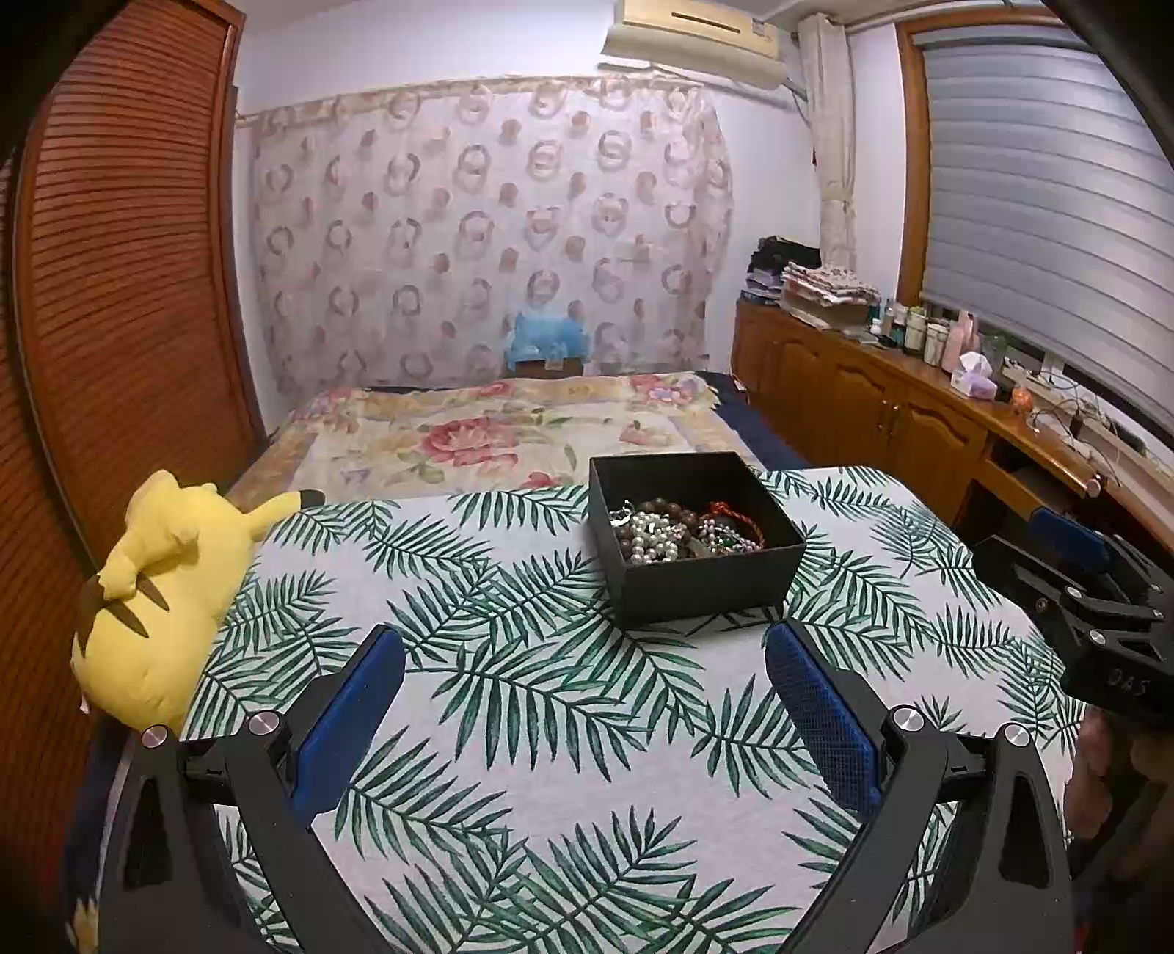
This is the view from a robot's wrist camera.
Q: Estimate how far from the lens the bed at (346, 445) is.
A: 43 in
